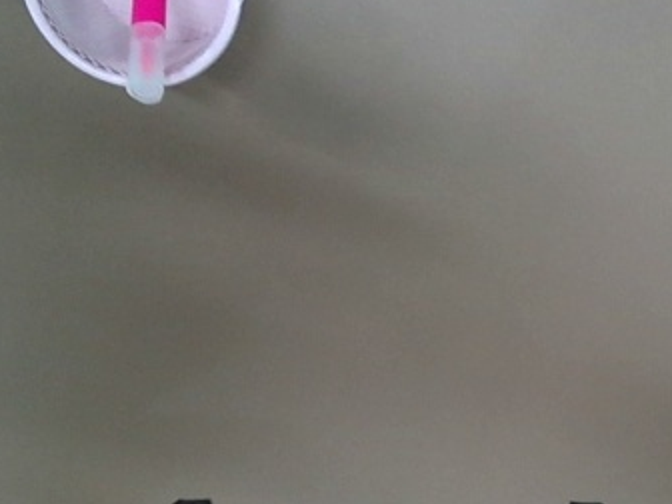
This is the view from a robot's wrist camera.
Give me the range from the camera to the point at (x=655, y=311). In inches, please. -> 21.0 in from the camera.
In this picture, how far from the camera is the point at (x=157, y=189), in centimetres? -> Depth: 48.4 cm.
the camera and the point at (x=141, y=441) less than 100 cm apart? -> Yes
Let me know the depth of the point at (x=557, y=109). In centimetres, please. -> About 47.2 cm from the camera.
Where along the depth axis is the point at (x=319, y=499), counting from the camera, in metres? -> The camera is 0.587 m from the point at (x=319, y=499).
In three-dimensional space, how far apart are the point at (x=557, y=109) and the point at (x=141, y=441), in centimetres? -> About 35.9 cm, straight-line.
